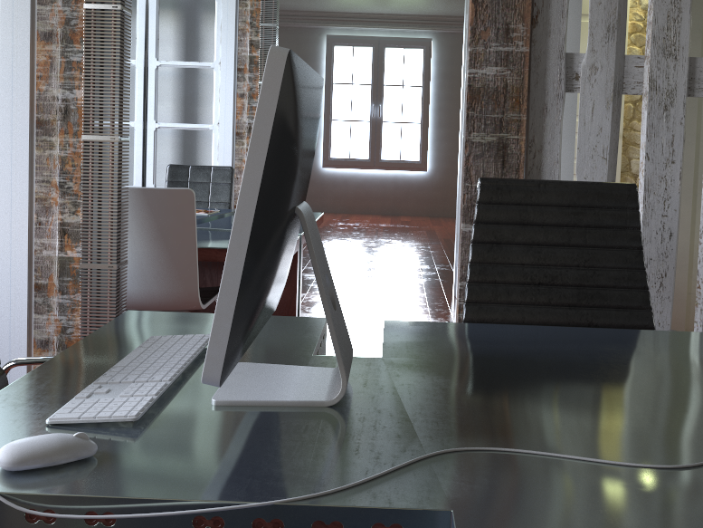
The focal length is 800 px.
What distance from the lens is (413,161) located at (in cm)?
1192

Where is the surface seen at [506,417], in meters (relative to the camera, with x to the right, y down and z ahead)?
(0.21, 0.21, 1.12)

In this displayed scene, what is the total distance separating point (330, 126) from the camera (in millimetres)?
11905

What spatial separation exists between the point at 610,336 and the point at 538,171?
2.87ft

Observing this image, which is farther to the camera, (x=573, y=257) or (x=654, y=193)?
(x=654, y=193)

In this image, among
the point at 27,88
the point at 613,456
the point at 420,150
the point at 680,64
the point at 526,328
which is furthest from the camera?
the point at 420,150

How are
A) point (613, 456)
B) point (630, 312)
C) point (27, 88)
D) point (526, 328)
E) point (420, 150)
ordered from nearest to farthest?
point (613, 456) → point (526, 328) → point (630, 312) → point (27, 88) → point (420, 150)

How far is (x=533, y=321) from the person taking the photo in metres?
2.02

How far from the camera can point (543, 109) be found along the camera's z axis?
7.70 feet

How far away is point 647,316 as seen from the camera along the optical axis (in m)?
2.01

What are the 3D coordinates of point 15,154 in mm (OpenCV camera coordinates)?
(-1043, -342, 2517)

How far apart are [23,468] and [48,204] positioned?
5.79ft

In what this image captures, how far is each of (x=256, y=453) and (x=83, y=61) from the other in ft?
5.95

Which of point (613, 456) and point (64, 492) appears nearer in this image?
point (64, 492)

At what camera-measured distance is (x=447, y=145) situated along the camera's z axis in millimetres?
11968

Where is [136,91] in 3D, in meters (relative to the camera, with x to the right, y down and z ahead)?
(-1.50, -1.20, 5.58)

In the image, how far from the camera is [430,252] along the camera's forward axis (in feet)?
26.9

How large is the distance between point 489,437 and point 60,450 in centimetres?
51

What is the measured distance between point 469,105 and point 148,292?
1402mm

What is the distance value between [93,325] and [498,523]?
6.48 feet

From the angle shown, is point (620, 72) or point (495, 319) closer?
point (495, 319)

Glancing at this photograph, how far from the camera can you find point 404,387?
1.25 meters

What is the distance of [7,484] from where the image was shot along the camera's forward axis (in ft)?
2.90
